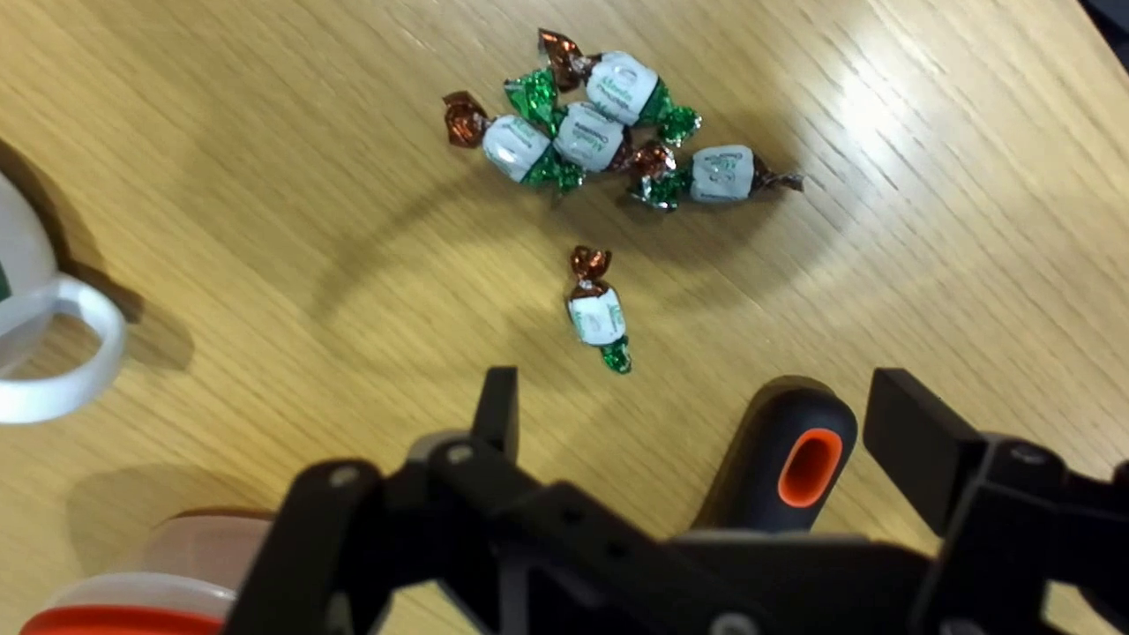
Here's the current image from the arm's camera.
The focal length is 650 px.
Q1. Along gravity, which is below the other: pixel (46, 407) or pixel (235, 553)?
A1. pixel (235, 553)

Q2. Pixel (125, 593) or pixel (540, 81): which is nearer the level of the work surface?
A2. pixel (540, 81)

